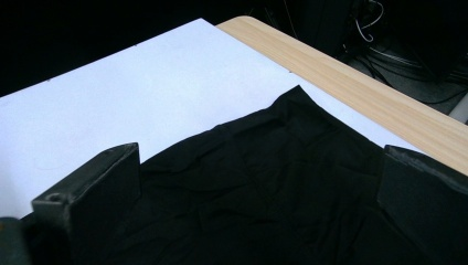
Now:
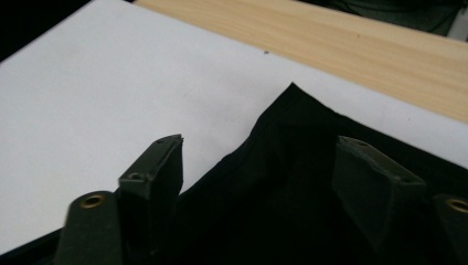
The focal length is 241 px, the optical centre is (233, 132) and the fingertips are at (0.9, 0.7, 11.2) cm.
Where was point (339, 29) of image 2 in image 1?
[336, 70]
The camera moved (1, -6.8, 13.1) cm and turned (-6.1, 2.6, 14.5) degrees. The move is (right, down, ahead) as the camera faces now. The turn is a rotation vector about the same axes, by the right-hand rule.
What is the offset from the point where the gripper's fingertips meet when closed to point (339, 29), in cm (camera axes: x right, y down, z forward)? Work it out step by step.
Match in image 1: (336, 70)
Lens distortion: small
With the camera's turn undone = (336, 70) rotated by (6.1, -2.6, -14.5) degrees = (305, 20)
Disparity in x = 305 - 339 = -34 px
Pixels from centre = 305 - 233 = 72 px
Depth = (focal length · move right - pixels from centre · move ahead) / disparity = (241 · 1 - 72 · 13.1) / (-34) = (241 - 943.2) / (-34) = -702.2 / (-34) = 20.7 cm
Right of the camera = (x - centre x) · depth / focal length = (339 - 233) · 20.7 / 241 = 9.1 cm
Down from the camera = (y - centre y) · depth / focal length = (29 - 132) · 20.7 / 241 = -8.8 cm
From the fingertips = (right, down, depth) - fingertips = (9.1, -8.8, 20.7) - (0.9, 0.7, 11.2) = (8.2, -9.5, 9.5) cm
Between the fingers? no
